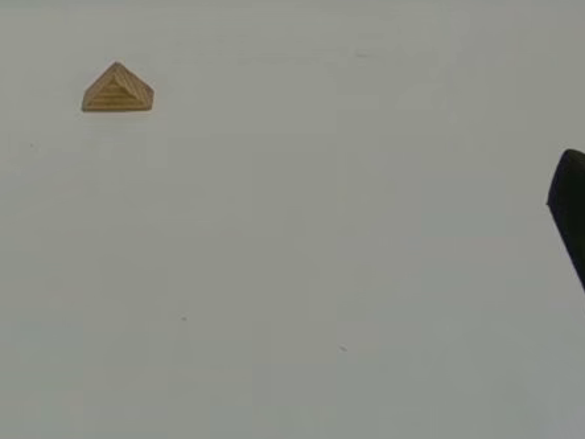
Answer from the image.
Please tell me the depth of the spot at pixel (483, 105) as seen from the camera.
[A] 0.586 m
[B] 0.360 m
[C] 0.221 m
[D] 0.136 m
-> A
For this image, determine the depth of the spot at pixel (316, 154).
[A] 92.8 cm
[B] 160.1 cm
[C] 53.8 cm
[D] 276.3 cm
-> C
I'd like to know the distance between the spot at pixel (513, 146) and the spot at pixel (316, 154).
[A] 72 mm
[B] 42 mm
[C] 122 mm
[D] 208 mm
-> C
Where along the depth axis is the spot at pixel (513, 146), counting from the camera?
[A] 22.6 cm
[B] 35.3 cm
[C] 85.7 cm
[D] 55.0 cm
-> D
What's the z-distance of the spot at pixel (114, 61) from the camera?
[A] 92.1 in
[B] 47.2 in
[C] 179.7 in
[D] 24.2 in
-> D
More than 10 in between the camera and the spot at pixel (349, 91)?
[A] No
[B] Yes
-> B
